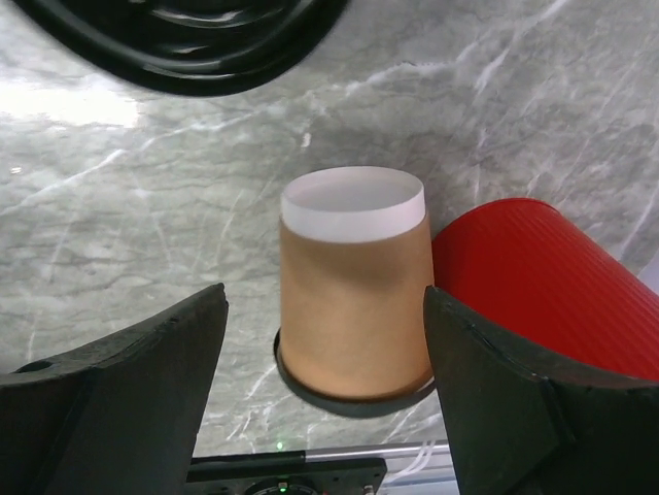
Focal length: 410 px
Operator: For this image, determine the depth of the red ribbed cup at x=535, y=289. No need to be exact. Don't use digits.
Robot: one hundred seventy-four millimetres
Operator: Work out how far the surface at x=51, y=438 is from the camera's viewpoint. No need to be exact. Don't use digits.
Robot: sixty-one millimetres
Operator: distance the red ribbed cup at x=535, y=289 and the surface at x=51, y=438
No need to be exact. Don't use digits.
Robot: one hundred seventy-two millimetres
Operator: Under 94 millimetres from the camera, the surface at x=621, y=302? True or false?
Robot: false
Operator: Given 200 millimetres, is the surface at x=368, y=212 nearer the camera than that? True or false?
Robot: true
Operator: Would you say the surface at x=373, y=343 is behind the surface at x=254, y=315, depth-wise, from the camera's view? True or false?
Robot: false
Operator: depth of the surface at x=359, y=389
No need to be exact. Don't use digits.
Robot: one hundred seventy-one millimetres
Operator: Distance, the surface at x=621, y=302 to the surface at x=636, y=121? No need to be exact. Don't use digits.
Robot: one hundred twenty-one millimetres
